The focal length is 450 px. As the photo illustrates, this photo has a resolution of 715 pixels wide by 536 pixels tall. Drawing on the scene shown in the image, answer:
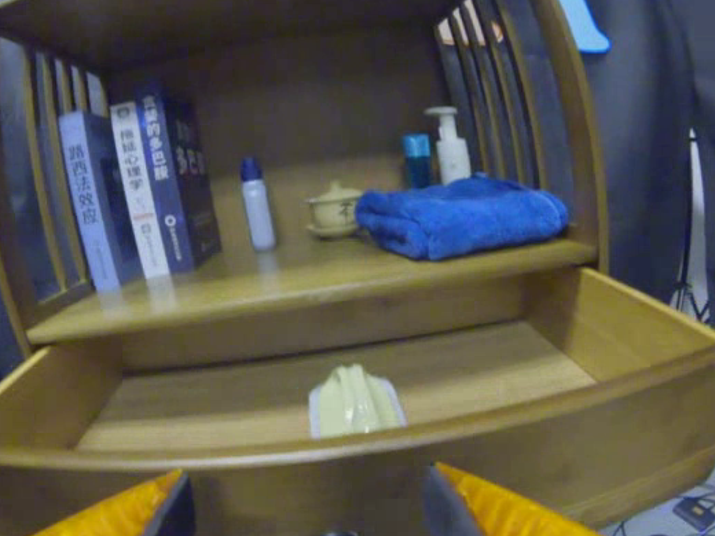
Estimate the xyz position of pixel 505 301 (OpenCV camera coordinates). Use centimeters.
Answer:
(17.6, 4.3, 51.4)

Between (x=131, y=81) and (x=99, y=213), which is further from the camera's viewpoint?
(x=131, y=81)

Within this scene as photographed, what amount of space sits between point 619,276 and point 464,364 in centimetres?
65.3

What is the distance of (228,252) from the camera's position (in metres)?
0.621

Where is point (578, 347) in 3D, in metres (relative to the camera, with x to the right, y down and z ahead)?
(0.218, 0.083, 0.397)

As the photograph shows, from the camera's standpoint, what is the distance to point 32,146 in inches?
14.65

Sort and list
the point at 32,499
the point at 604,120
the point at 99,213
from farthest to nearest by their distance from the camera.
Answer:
the point at 604,120
the point at 99,213
the point at 32,499

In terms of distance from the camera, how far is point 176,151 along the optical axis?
50.6 cm

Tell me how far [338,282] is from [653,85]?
3.106ft

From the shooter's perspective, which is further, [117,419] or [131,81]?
[131,81]

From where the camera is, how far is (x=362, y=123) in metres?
0.671

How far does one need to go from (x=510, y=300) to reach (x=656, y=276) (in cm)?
67.1

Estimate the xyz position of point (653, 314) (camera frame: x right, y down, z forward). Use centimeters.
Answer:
(22.4, 3.3, 28.4)

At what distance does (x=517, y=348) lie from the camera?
1.494ft

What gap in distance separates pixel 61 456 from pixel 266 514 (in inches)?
3.87

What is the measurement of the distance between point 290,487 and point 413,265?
0.265 m

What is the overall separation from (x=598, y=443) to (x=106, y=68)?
0.766 meters

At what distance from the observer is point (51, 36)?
1.222ft

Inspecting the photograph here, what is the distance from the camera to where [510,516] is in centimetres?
9.8

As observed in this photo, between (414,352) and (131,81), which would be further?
(131,81)

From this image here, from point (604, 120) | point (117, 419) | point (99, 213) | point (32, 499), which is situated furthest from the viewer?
point (604, 120)

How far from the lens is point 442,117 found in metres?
0.599

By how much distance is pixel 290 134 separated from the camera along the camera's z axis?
657 millimetres
